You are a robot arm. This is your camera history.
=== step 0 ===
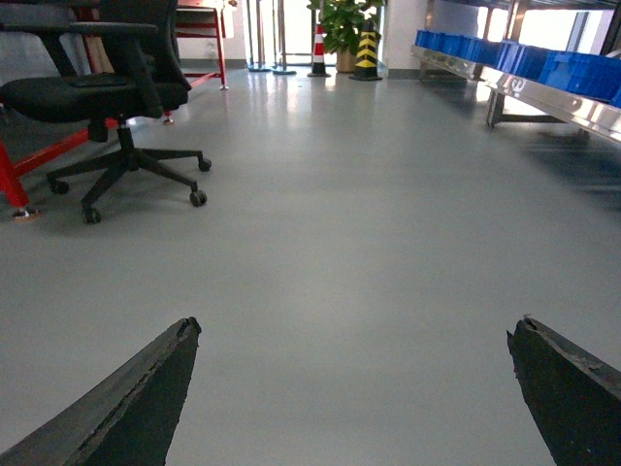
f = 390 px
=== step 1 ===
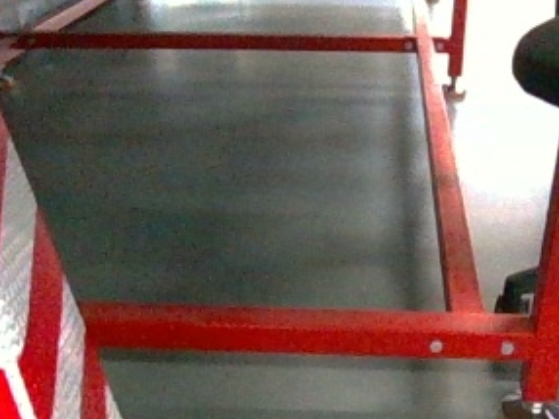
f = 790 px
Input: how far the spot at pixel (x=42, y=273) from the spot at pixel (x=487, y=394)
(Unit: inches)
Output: 23.7
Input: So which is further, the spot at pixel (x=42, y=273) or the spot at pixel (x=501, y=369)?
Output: spot at pixel (x=501, y=369)
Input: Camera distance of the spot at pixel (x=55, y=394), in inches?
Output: 24.3
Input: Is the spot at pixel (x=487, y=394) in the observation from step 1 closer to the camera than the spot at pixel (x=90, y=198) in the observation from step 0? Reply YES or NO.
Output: YES.
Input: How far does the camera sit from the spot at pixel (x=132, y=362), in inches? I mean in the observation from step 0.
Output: 3.2
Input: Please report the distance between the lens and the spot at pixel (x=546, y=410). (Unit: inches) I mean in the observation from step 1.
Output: 35.5
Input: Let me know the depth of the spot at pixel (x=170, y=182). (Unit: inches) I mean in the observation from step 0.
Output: 67.1
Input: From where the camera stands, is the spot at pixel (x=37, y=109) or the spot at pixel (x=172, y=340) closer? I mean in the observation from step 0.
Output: spot at pixel (x=172, y=340)
